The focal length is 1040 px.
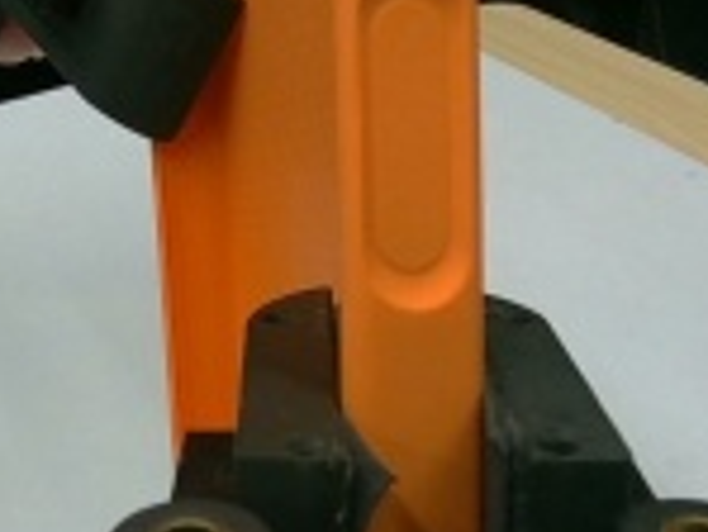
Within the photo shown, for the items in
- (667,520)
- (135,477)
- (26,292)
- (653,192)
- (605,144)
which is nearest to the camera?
(667,520)

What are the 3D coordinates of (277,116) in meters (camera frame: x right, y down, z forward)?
(-0.007, -0.014, 0.098)

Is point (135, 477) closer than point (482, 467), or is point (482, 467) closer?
point (482, 467)

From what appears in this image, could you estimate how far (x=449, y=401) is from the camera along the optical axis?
8.4cm

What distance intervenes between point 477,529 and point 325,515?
0.050 ft

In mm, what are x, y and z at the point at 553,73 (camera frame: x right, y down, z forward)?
(111, -107, 590)

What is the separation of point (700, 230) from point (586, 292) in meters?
0.064

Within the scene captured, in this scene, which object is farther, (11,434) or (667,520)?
(11,434)

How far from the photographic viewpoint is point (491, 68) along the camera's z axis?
55.3 cm

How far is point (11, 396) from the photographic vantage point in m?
0.346

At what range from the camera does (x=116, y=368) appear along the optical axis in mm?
357

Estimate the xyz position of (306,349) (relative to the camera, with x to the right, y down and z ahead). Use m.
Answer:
(-0.004, 0.008, 0.094)

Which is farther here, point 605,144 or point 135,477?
point 605,144

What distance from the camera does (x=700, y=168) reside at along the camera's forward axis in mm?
458

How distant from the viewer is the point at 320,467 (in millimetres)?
76

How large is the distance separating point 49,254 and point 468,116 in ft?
1.195

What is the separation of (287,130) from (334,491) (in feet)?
0.114

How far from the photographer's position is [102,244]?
423 millimetres

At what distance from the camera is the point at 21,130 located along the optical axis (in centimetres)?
51.5

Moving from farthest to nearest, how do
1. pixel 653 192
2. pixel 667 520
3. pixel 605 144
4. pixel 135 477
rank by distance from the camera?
pixel 605 144
pixel 653 192
pixel 135 477
pixel 667 520

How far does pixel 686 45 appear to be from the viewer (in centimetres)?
175.5

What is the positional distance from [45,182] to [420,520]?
1.371 ft

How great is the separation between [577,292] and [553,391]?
305mm
